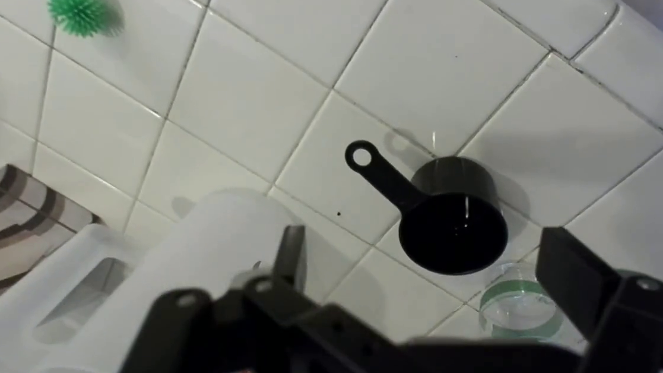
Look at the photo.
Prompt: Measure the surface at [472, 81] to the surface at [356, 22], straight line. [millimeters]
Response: 94 millimeters

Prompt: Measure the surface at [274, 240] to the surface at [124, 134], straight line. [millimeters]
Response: 185 millimeters

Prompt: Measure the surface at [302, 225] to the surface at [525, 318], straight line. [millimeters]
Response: 218 millimeters

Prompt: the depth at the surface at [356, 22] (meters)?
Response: 0.313 meters

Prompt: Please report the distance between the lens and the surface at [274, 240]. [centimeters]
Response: 38.1 centimeters

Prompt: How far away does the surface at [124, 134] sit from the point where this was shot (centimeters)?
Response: 42.8 centimeters

